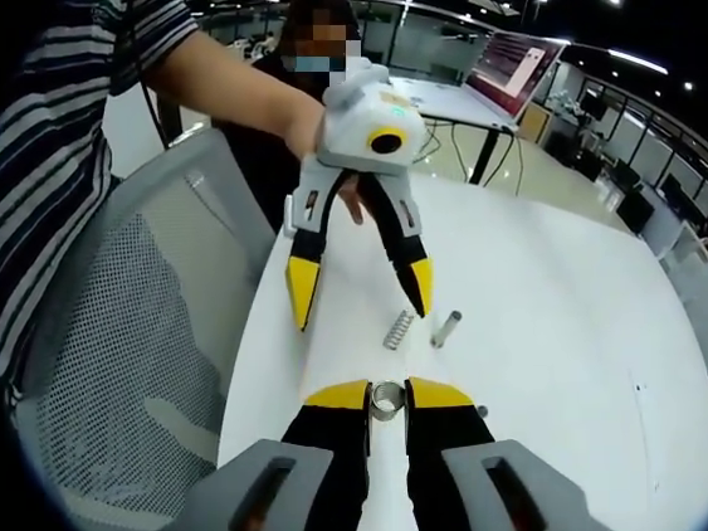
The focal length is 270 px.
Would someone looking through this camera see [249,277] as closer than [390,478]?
No

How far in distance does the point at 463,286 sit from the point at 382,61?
16.431ft

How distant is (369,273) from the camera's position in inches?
13.16

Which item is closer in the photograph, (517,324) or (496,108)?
(517,324)

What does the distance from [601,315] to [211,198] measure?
624 millimetres

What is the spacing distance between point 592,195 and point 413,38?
4.024 m

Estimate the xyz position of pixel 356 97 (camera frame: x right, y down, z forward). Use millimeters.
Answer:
(-1, -114, 155)

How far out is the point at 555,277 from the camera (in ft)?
1.196

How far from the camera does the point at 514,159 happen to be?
294.5 centimetres

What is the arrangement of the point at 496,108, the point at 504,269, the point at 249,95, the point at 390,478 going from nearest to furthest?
1. the point at 390,478
2. the point at 249,95
3. the point at 504,269
4. the point at 496,108

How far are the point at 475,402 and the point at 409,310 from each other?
0.427ft

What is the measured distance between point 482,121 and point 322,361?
1.726ft

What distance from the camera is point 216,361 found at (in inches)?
9.64

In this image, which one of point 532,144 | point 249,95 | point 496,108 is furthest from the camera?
point 532,144

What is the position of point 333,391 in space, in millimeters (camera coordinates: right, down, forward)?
(-9, 49, 96)

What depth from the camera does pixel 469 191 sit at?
514 millimetres

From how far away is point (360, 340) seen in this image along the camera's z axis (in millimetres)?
270

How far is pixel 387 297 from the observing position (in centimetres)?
31.1

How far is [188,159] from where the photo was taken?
220mm

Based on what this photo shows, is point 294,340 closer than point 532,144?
Yes

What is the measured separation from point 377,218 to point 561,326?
0.317 meters

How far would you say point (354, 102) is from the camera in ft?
0.513

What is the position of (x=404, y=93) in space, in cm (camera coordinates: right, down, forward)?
(10.5, -39.1, 50.7)
